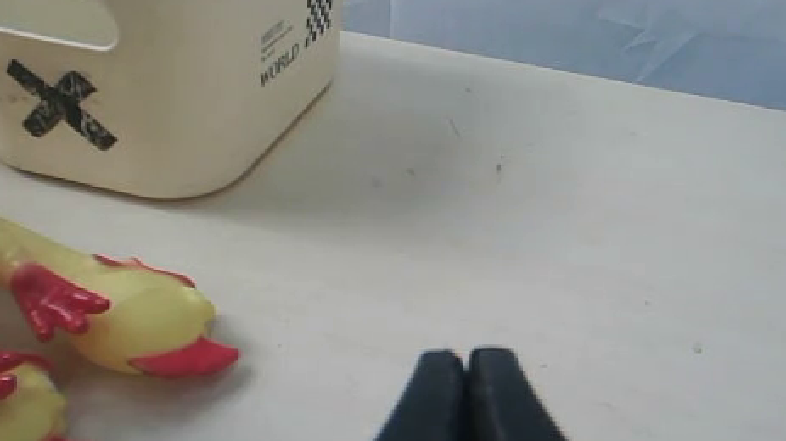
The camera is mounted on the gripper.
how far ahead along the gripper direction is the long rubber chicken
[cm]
19.2 cm.

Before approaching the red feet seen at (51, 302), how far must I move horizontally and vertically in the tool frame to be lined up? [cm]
Left by 14.9 cm, down by 7.5 cm.

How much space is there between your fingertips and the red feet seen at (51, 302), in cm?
24.1 cm.

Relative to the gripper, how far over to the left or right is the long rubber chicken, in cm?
Left by 12.9 cm.

